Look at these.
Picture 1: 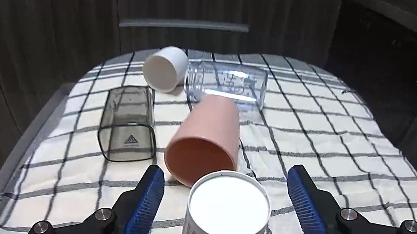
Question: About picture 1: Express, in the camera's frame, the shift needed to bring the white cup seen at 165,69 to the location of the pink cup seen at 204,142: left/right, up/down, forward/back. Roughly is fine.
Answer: 79 mm to the right, 97 mm down and 150 mm back

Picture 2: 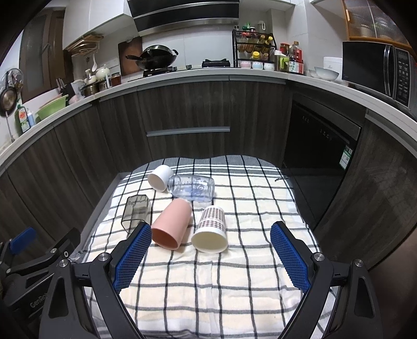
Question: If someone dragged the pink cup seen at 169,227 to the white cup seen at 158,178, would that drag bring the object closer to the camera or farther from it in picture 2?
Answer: Farther

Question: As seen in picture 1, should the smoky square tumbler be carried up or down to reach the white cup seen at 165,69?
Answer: Up

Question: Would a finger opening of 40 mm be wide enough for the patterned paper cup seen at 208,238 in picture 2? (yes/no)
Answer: No

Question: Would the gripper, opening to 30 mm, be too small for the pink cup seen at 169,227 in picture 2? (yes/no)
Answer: Yes

